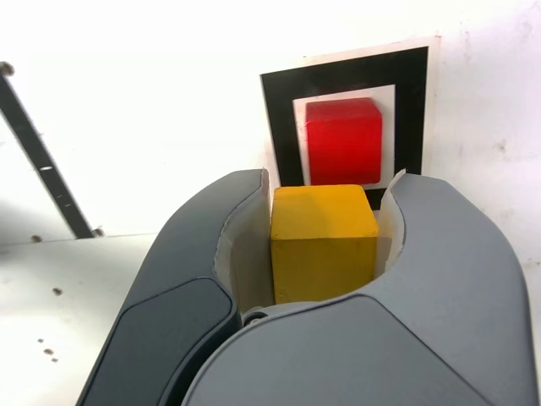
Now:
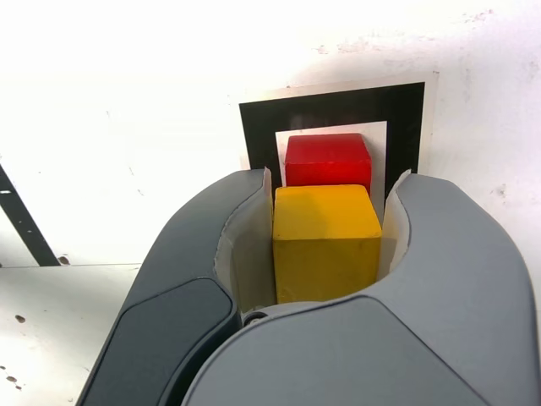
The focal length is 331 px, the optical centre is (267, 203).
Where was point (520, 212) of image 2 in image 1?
[520, 167]
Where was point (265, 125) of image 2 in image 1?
[283, 94]
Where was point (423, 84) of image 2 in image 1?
[426, 48]
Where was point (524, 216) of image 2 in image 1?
[524, 170]
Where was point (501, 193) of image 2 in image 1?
[502, 148]
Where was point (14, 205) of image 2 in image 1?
[55, 180]
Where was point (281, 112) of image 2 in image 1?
[298, 81]
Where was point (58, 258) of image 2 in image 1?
[94, 230]
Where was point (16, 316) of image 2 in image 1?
[53, 289]
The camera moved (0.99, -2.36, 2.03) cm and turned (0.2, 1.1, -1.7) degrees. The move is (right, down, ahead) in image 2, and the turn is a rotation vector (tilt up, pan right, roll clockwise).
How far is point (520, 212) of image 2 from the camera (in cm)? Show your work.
Same point in image 1: (520, 167)
Lens distortion: small
Corrected for the turn = (520, 167) rotated by (-0.2, -1.1, 1.7) degrees = (511, 176)
Disparity in y = 176 − 212 = -36 px
Pixels from centre = 176 − 203 = -27 px
Depth = (focal length × move down − pixels from centre × move ahead) / disparity = (331 × (-2.36) − (-27) × 2.03) / (-36) = (-781.16 − (-54.81)) / (-36) = -726.35 / (-36) = 20.2 cm
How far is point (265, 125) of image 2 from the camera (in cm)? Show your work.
Same point in image 1: (283, 94)
Lens distortion: small
Corrected for the turn = (283, 94) rotated by (-0.2, -1.1, 1.7) degrees = (280, 96)
Disparity in y = 96 − 125 = -29 px
Pixels from centre = 96 − 203 = -107 px
Depth = (focal length × move down − pixels from centre × move ahead) / disparity = (331 × (-2.36) − (-107) × 2.03) / (-29) = (-781.16 − (-217.21)) / (-29) = -563.95 / (-29) = 19.4 cm
